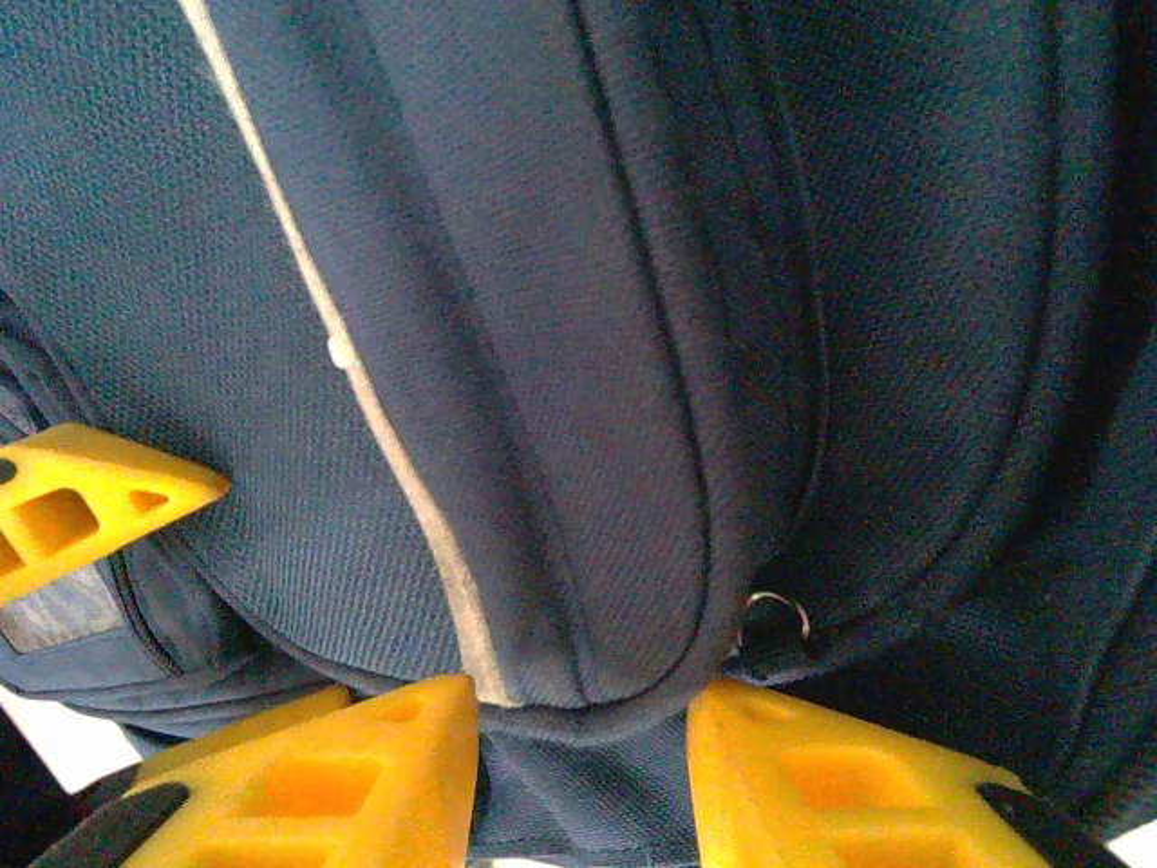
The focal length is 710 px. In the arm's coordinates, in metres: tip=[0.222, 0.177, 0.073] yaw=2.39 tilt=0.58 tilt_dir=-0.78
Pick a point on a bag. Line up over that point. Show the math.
Bag: at (716, 302)
Going straight down, the gripper lands at: (590, 702)
Offset right in the image ≈ 0.011 m
Offset up in the image ≈ 0.054 m
Image right, in the arm's axes = (cos(yaw), sin(yaw)) = (cos(2.39), sin(2.39)) = (-0.731, 0.683)
Image up, in the arm's axes = (-sin(yaw), cos(yaw)) = (-0.683, -0.731)
Move = offset right × image right + offset up × image up = 0.011 × (-0.731, 0.683) + 0.054 × (-0.683, -0.731) = (-0.045, -0.032) m
New position = tip + move = (0.222, 0.177) + (-0.045, -0.032) = (0.177, 0.145) m
Length of the move = √((-0.045)² + (-0.032)²) = 0.055 m
Lined up to begin with (within 0.02 m)? 0.055 ≥ 0.02, so no
